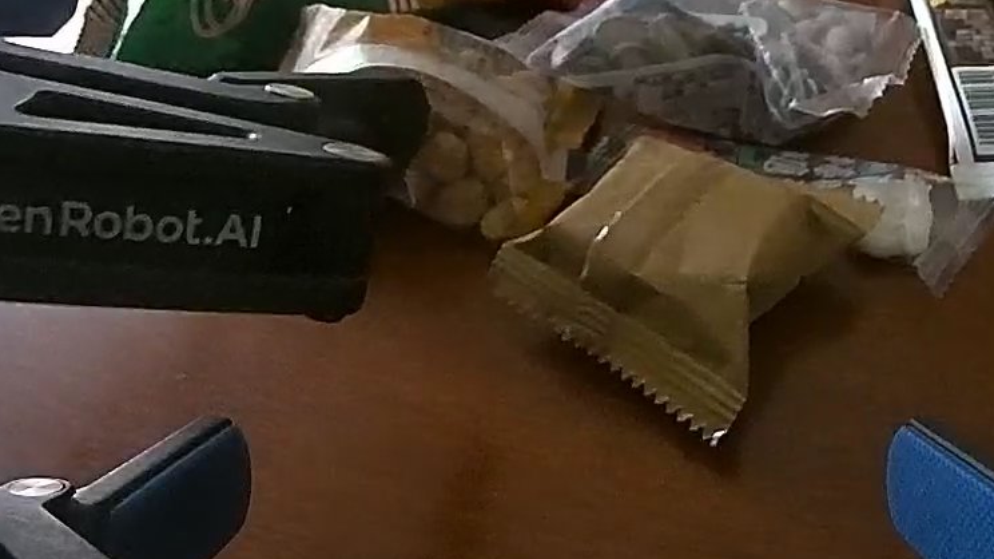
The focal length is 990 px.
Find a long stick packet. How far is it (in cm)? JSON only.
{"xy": [973, 60], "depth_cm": 24.0}
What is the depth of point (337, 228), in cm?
11.6
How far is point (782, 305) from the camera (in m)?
0.20
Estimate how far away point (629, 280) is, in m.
0.18
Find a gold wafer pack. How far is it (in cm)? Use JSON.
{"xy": [672, 274], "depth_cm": 17.7}
